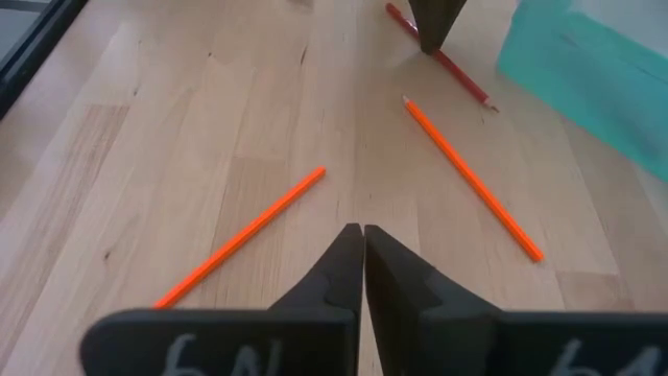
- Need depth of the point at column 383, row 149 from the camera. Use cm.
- approx. 27.6 centimetres
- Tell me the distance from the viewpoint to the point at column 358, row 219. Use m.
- approx. 0.242 metres
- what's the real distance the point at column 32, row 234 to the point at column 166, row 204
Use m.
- approx. 0.085 metres
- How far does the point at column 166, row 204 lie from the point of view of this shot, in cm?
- approx. 24.0 centimetres
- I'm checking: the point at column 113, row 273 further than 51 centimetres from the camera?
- no
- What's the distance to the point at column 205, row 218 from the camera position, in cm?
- approx. 23.6 centimetres
